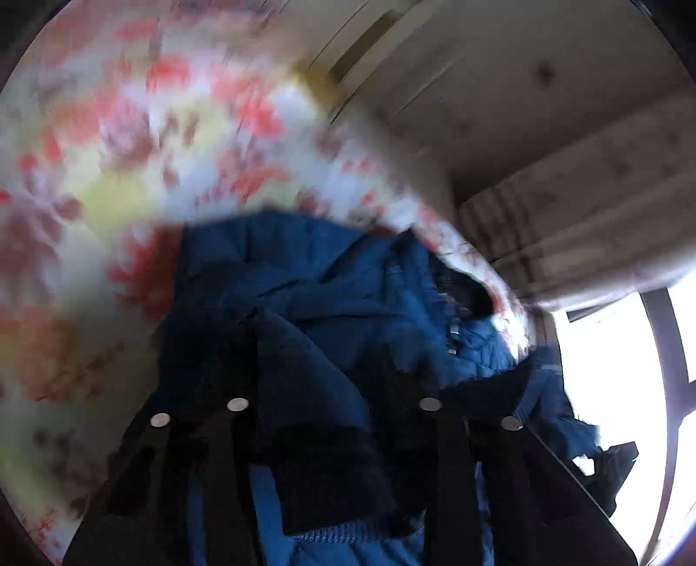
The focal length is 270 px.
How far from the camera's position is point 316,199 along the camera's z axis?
0.896ft

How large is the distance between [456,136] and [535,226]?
481 millimetres

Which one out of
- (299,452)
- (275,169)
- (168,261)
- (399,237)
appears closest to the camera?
(299,452)

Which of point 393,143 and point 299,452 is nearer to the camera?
point 299,452

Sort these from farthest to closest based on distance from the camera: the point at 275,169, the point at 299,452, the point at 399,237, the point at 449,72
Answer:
the point at 449,72 → the point at 399,237 → the point at 275,169 → the point at 299,452

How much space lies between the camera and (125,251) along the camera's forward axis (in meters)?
0.134

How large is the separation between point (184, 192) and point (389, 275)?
0.197 meters

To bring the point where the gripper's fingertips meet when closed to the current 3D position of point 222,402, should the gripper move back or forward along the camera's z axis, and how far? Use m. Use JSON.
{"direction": "back", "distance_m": 0.057}

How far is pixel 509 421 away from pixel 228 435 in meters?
0.083

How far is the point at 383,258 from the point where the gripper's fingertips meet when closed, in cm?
15.1

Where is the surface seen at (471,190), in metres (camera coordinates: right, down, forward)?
(0.575, -0.458, 1.116)

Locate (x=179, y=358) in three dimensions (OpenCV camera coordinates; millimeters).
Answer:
(-96, 40, 126)

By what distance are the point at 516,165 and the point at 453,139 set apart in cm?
32.4

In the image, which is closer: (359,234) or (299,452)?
(299,452)

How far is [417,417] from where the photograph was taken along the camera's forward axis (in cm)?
7.4

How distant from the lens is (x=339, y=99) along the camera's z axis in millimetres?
739

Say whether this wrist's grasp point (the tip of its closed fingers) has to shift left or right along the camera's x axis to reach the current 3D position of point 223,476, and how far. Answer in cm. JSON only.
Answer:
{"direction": "left", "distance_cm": 3.0}

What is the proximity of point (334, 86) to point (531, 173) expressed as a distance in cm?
76.1

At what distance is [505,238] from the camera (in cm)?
85.6

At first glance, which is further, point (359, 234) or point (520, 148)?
point (520, 148)

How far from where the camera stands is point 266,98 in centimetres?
25.8

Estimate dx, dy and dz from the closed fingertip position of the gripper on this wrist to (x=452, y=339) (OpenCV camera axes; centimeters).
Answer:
(11.9, 2.4, 15.9)

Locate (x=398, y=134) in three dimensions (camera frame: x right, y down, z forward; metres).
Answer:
(0.180, -0.564, 0.864)

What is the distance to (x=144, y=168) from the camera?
0.466 feet

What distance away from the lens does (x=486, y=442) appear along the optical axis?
6.4cm

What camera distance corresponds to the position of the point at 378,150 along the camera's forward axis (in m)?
0.724

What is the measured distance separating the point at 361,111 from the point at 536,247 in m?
0.733
